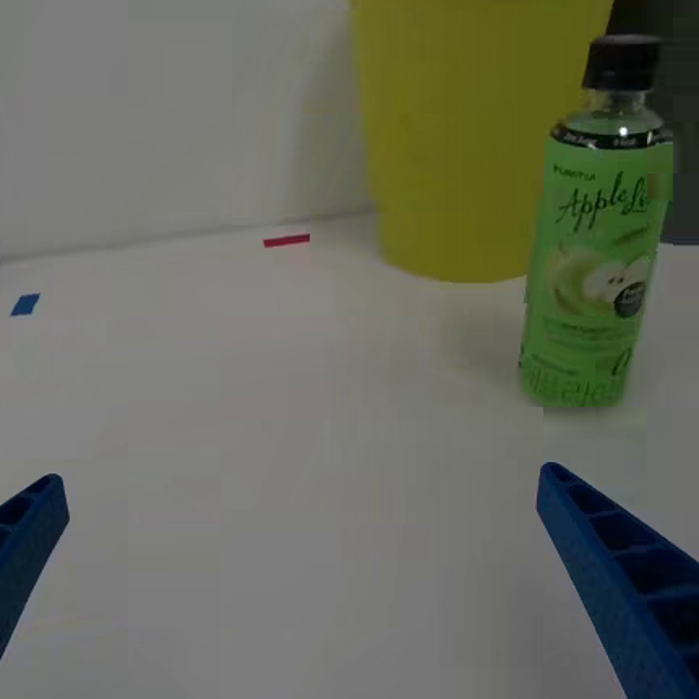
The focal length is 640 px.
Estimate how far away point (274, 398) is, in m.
0.42
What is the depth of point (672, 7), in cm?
45.8
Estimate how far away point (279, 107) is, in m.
0.61
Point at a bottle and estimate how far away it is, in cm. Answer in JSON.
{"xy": [608, 182], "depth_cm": 30.3}
